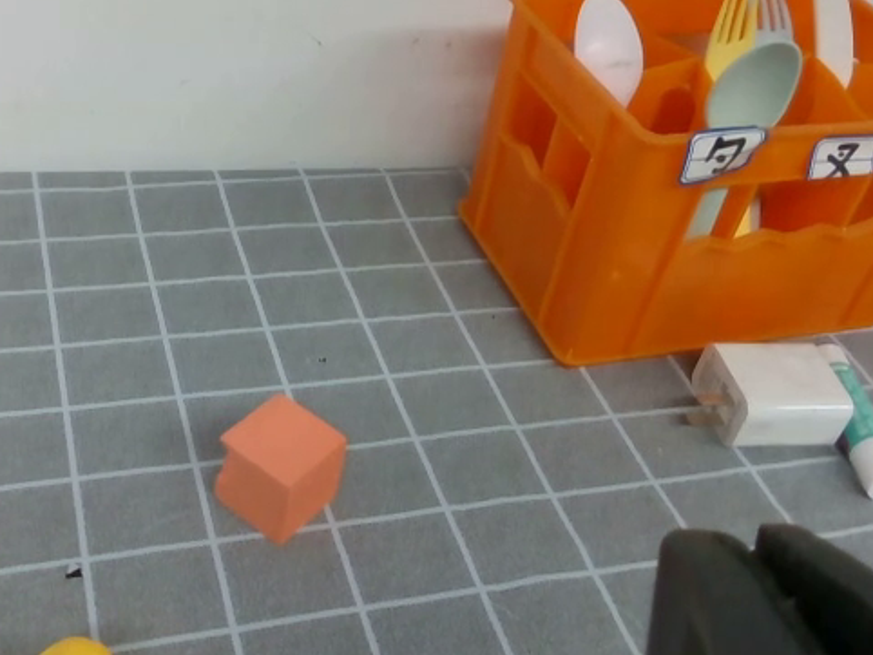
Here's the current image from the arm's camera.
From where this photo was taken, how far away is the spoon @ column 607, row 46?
~51.4 cm
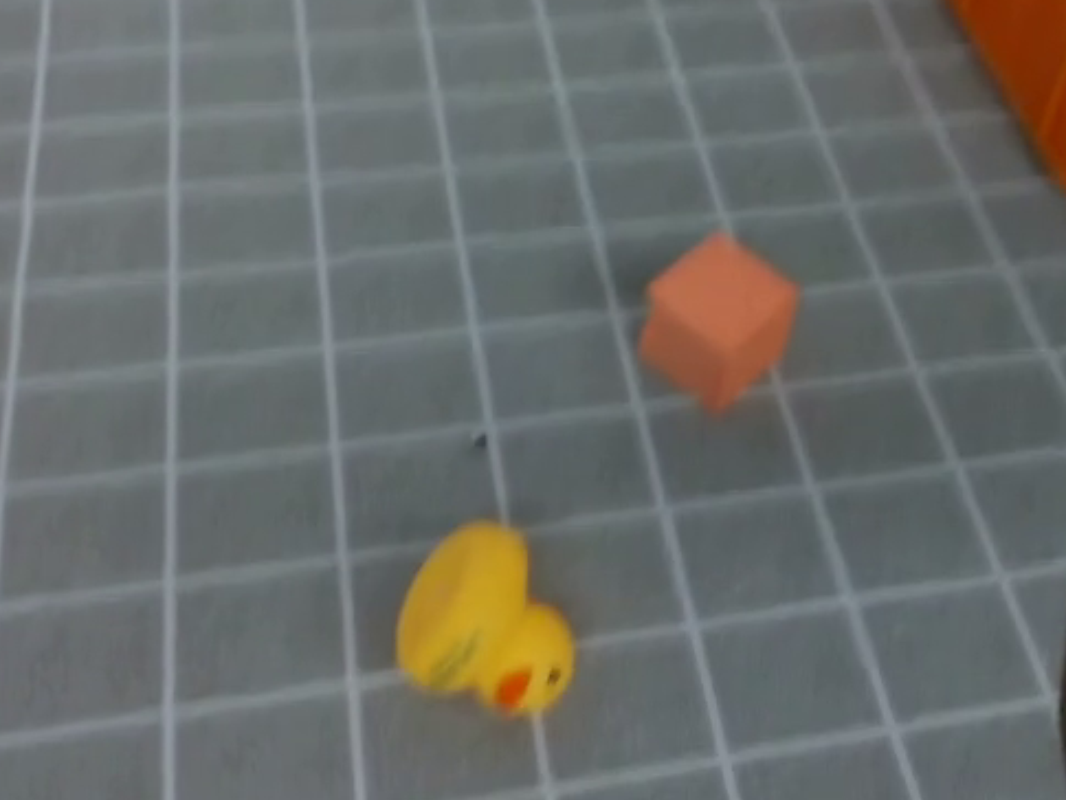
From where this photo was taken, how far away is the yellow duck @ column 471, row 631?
~35.8 cm
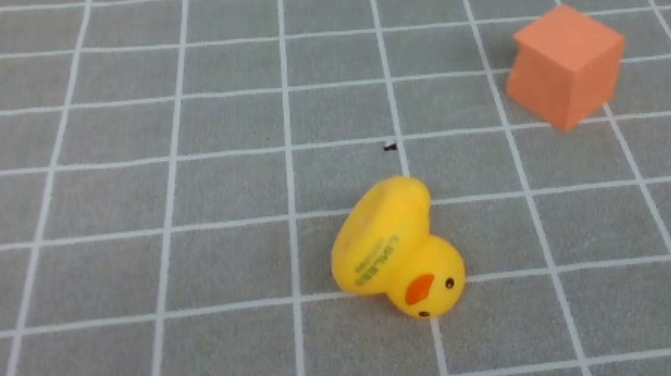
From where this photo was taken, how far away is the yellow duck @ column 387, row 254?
~32.1 cm
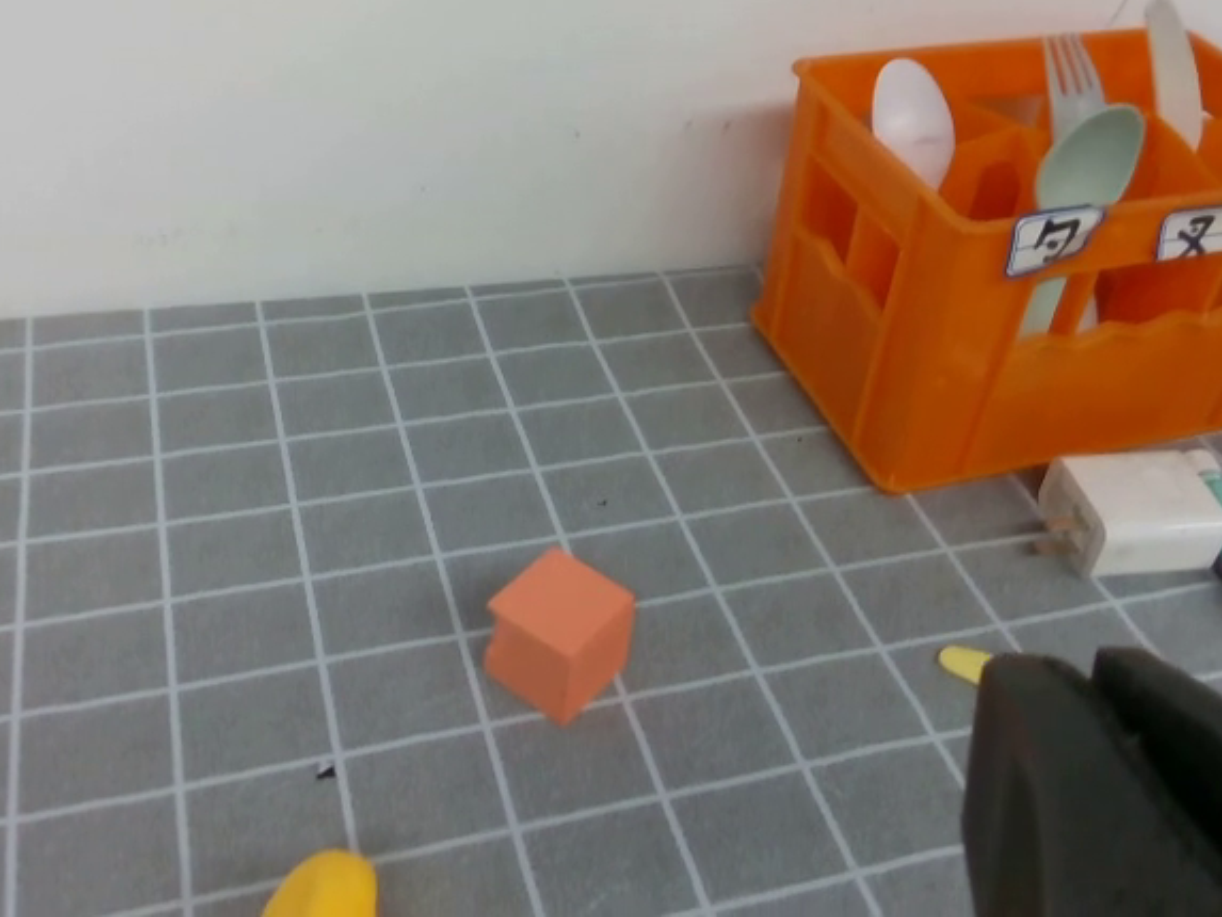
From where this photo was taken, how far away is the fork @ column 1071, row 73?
~56.3 cm
